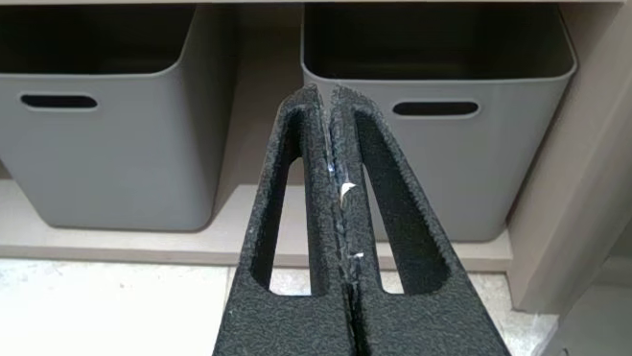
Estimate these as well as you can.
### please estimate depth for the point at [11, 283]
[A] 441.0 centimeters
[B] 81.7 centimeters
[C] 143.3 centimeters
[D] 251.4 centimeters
B

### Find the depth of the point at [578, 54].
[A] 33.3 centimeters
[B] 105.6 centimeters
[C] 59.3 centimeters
C

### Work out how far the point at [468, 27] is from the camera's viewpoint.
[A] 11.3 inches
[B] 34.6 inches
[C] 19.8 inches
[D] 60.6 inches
B

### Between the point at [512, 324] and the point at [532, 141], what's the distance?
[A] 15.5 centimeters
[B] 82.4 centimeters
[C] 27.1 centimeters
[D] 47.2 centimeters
C

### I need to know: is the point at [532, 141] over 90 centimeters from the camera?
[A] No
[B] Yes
A

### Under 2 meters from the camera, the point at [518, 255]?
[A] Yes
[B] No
A

